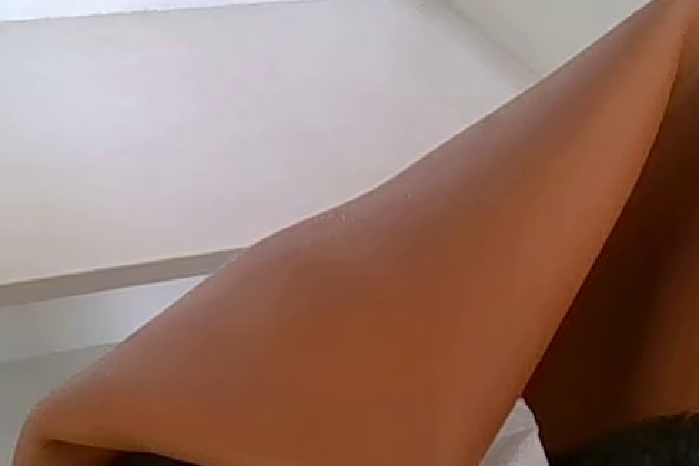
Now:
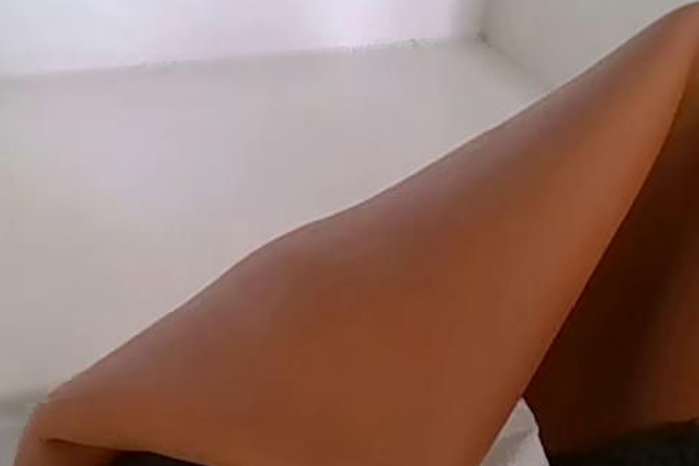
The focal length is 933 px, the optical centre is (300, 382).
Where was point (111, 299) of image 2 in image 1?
[67, 216]
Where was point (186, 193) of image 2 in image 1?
[142, 128]
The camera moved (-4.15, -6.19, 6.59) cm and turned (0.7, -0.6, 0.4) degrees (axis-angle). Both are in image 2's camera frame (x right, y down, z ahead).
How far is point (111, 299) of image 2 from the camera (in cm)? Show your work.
Same point in image 1: (67, 216)
Lens distortion: small
Corrected for the turn = (67, 216) rotated by (-0.7, 0.6, -0.4) degrees = (77, 230)
Disparity in y = 230 - 299 = -69 px
Pixels from centre = 230 - 382 = -152 px
Depth = (focal length * move down - pixels from centre * move ahead) / disparity = (933 * (-6.19) - (-152) * 6.59) / (-69) = (-5775.27 - (-1001.68)) / (-69) = -4773.59 / (-69) = 69.2 cm
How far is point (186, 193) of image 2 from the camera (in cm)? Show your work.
Same point in image 1: (142, 128)
Lens distortion: small
Corrected for the turn = (142, 128) rotated by (-0.7, 0.6, -0.4) degrees = (151, 142)
Disparity in y = 142 - 193 = -51 px
Pixels from centre = 142 - 382 = -240 px
Depth = (focal length * move down - pixels from centre * move ahead) / disparity = (933 * (-6.19) - (-240) * 6.59) / (-51) = (-5775.27 - (-1581.6)) / (-51) = -4193.67 / (-51) = 82.2 cm
